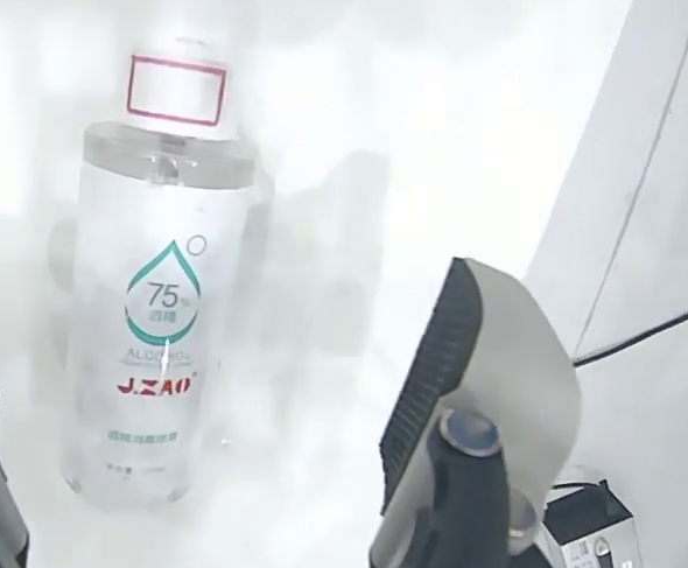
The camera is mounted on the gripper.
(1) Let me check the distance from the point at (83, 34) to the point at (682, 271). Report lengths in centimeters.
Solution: 102.1 centimeters.
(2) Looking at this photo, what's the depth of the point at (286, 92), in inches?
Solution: 5.7 inches.
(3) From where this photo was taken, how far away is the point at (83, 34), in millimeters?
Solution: 126 millimeters.
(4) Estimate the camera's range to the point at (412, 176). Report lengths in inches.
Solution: 6.4 inches.
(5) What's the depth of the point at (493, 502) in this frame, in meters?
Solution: 0.076 meters.
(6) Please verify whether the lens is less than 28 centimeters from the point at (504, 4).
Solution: Yes.
